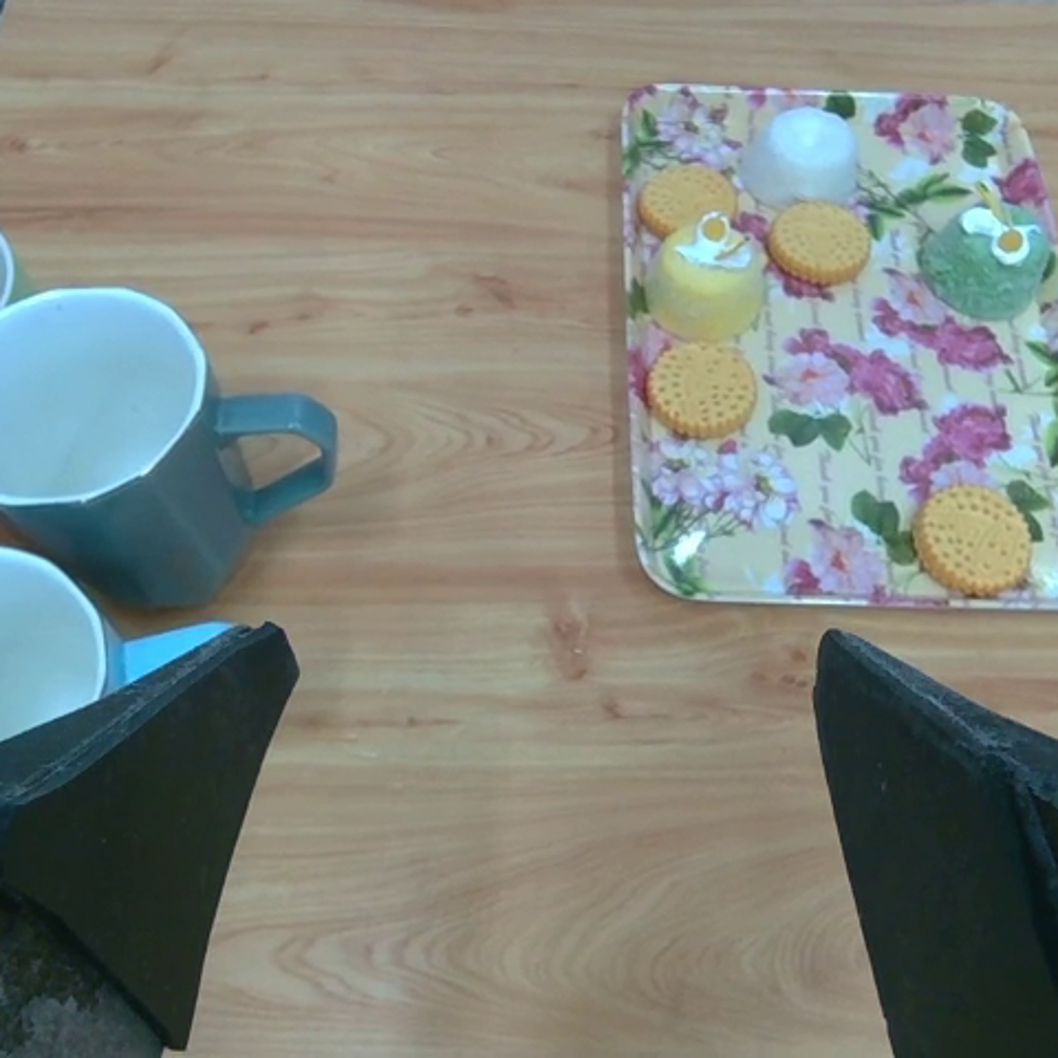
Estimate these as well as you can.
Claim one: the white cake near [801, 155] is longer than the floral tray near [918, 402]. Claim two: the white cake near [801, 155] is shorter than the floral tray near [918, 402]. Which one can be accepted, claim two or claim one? claim two
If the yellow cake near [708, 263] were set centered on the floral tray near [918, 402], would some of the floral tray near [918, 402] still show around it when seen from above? yes
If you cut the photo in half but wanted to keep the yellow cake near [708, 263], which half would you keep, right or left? right
